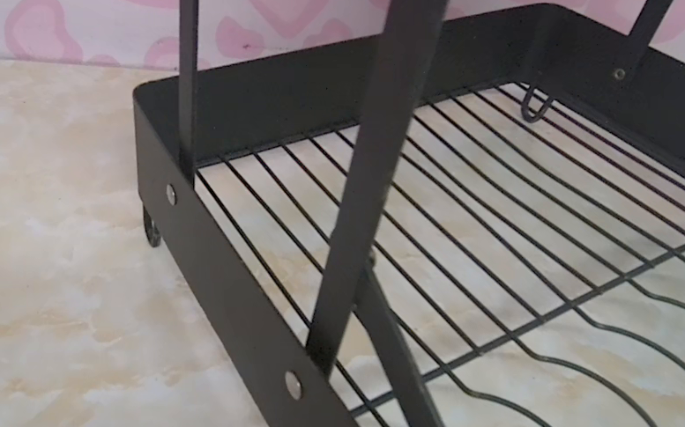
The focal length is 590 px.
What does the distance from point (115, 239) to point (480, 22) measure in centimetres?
24.2

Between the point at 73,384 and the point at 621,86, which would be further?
the point at 621,86

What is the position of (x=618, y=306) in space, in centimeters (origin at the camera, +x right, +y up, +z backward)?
(12.2, -4.1, -29.9)

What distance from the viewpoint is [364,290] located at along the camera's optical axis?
14.3cm

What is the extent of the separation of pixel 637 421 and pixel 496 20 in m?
0.226

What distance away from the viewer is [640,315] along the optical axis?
0.298 m

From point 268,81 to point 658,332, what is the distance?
210mm

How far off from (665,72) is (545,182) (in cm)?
7.8

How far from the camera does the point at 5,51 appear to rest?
0.434 m

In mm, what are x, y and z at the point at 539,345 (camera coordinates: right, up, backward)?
(80, -54, -271)

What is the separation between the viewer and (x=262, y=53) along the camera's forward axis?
0.459 metres

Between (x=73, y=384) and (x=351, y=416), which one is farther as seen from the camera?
(x=73, y=384)

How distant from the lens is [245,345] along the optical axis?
0.658ft

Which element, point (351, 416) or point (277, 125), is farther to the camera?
point (277, 125)

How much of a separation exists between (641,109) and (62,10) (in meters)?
0.389

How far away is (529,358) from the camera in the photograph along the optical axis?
0.867ft

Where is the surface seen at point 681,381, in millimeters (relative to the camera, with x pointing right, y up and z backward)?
(136, -66, -274)

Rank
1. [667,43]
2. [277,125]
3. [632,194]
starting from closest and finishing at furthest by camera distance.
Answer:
[277,125]
[632,194]
[667,43]

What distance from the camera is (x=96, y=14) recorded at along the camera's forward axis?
428mm

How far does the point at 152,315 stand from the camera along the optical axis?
0.830ft

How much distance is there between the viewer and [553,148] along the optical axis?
391 millimetres

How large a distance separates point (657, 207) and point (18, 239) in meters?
0.347

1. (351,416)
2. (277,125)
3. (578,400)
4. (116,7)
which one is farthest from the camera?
(116,7)
